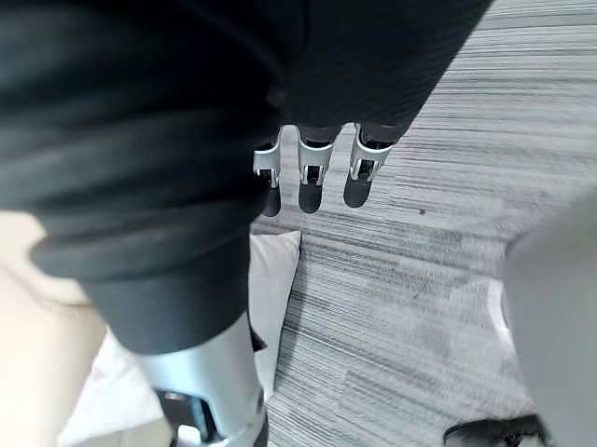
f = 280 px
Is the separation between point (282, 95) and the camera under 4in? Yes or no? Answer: yes
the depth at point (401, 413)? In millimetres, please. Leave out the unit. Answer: 527
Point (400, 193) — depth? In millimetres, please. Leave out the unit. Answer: 567
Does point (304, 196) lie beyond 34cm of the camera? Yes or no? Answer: no
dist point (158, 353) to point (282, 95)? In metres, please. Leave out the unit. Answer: 0.065
